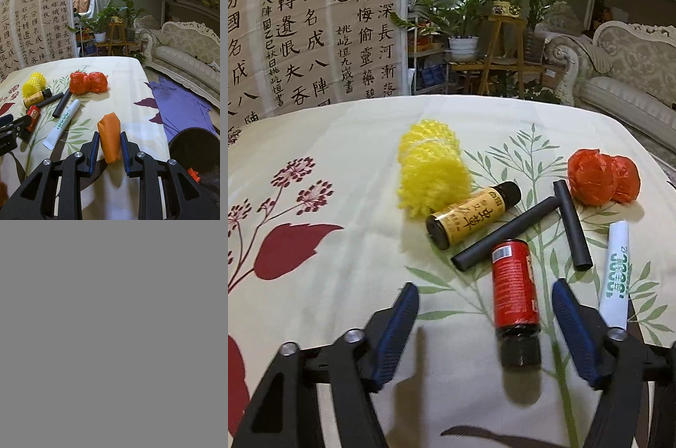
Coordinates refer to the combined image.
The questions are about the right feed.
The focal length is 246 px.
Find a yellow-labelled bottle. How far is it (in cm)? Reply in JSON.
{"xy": [472, 214], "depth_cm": 15.3}
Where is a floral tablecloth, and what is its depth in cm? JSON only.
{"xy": [322, 164], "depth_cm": 21.0}
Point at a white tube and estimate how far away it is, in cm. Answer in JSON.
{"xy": [616, 276], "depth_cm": 14.2}
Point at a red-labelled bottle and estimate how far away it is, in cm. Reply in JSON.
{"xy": [516, 288], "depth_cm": 12.2}
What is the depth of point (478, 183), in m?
0.21
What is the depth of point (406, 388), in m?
0.10
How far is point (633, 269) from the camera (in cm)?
15.9
